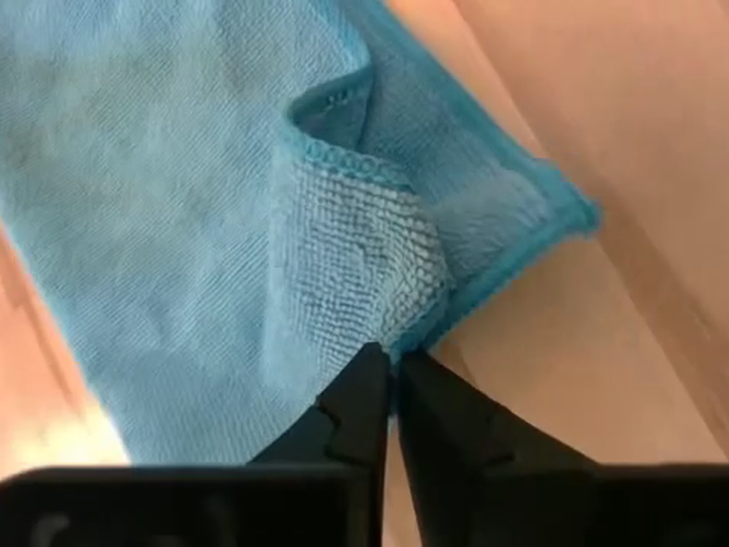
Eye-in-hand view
Q: What depth does the camera see the point at 649,140 at? No need to be exact.
A: about 12 cm
Q: Find the distance between the point at 316,319 and the point at 63,316. No need to be exact.
A: about 11 cm
Q: The point at 509,371 closer than the point at 195,207?
A: yes
Q: Work out how far the point at 316,319 is from the camera's viewpoint. No need to be exact.
A: about 13 cm
Q: From the camera, how far is the point at 63,316? No need to be exact.
A: about 18 cm
Q: does the point at 148,290 exceed 40 cm in distance from the camera
A: no
Q: Estimate how far from the lens the point at 609,58 is. No need to be exact.
A: about 12 cm
